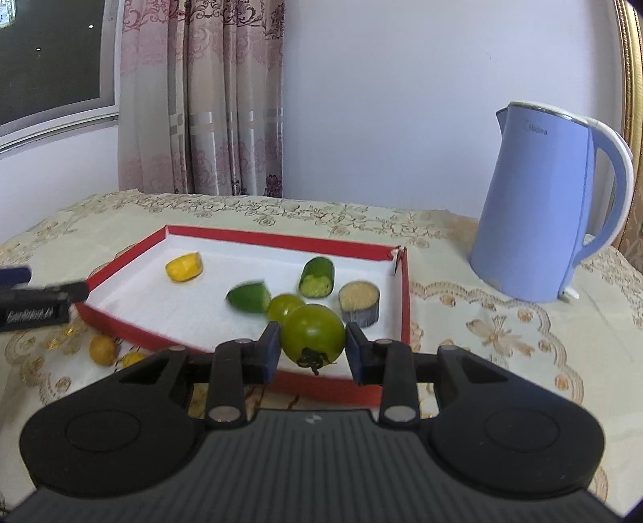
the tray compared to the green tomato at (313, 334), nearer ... The green tomato
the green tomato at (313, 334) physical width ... 2.9cm
